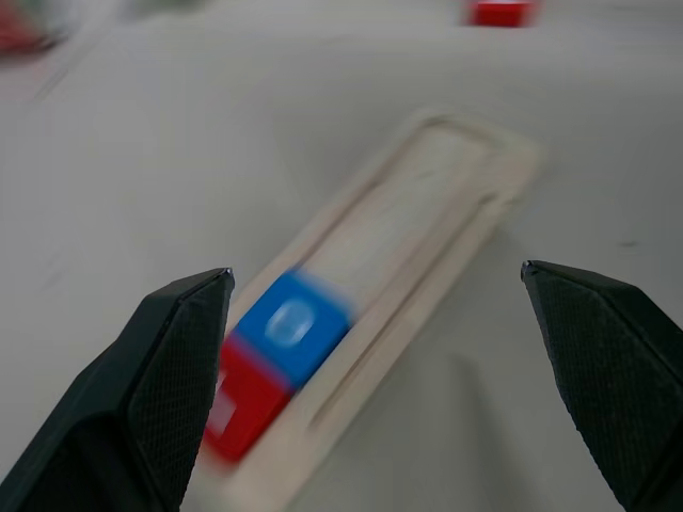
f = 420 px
> What depth does the camera see pixel x=242, y=429 at in centimetres?
12.6
> the depth at pixel x=479, y=432 in centimetres?
12.1
> Not the pixel distance, the real one: how far is pixel x=493, y=27 from pixel x=392, y=320 in centimetres?
17.0
> Estimate the distance from the camera to pixel x=450, y=468. Measure in centimetres.
11.7
> As seen in the photo, which lies farther from the camera: pixel x=583, y=400 or pixel x=493, y=27?
pixel x=493, y=27
> Give me the range from the camera to pixel x=454, y=380. Measure in centimetres.
13.1
